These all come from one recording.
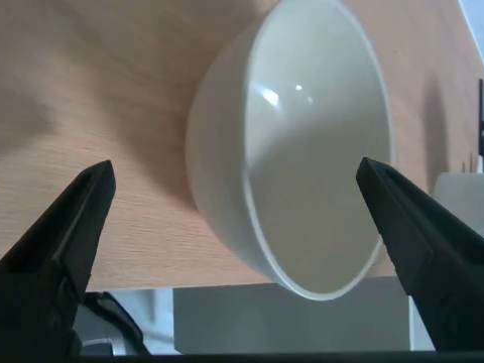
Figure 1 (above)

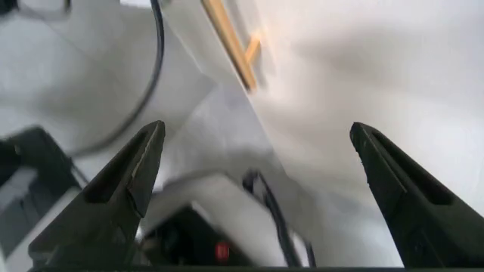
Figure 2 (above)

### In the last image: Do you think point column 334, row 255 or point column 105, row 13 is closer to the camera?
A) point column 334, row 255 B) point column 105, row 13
B

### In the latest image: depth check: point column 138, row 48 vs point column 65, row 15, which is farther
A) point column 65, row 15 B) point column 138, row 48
B

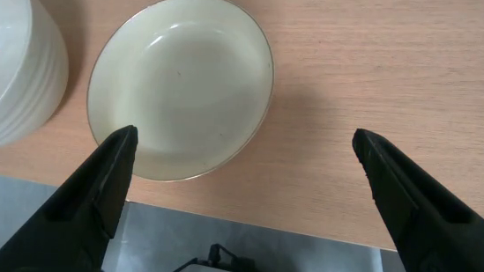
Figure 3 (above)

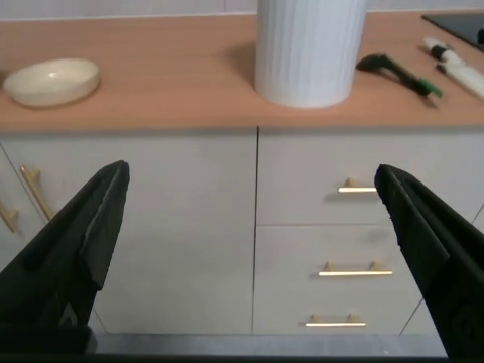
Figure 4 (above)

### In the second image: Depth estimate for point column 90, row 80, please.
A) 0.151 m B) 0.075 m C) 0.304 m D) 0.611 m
D

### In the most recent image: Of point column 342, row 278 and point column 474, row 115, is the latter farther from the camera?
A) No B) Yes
A

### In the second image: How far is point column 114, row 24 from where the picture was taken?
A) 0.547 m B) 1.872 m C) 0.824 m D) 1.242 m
A

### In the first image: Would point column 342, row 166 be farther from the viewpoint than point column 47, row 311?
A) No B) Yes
B

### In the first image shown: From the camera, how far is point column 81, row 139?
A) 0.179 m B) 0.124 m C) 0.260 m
B

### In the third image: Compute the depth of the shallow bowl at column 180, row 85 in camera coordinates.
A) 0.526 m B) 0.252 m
B

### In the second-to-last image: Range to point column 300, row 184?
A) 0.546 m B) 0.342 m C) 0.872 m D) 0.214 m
D

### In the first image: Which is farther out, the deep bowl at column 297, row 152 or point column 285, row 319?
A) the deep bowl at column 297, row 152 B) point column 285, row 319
B

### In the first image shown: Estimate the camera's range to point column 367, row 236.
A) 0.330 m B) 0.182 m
B

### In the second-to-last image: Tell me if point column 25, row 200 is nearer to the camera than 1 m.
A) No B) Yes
B

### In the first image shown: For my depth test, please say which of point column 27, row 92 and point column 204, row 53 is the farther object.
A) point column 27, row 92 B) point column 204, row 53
B

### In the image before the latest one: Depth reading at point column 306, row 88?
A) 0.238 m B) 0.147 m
A

